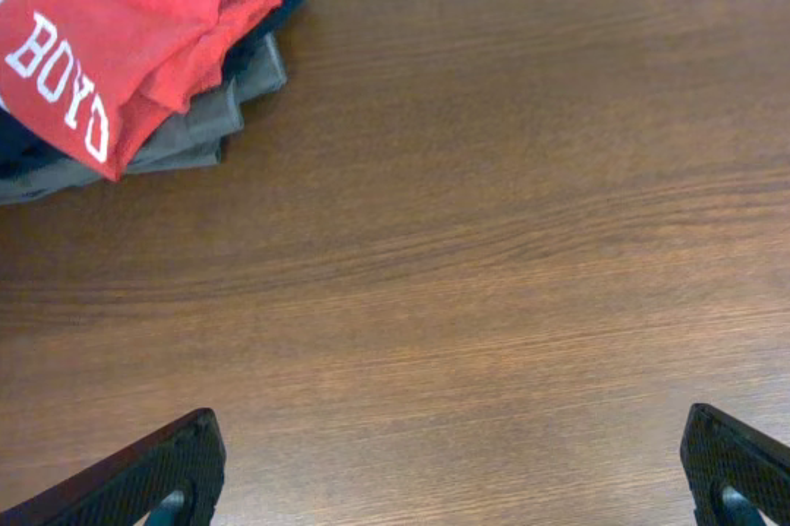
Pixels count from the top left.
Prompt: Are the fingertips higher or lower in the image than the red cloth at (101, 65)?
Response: lower

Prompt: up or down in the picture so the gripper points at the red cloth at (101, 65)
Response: up

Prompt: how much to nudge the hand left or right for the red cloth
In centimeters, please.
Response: 24.2 cm left

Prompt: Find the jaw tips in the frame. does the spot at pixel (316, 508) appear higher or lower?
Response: lower

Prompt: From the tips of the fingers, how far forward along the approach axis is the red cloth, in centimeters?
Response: 27.6 cm

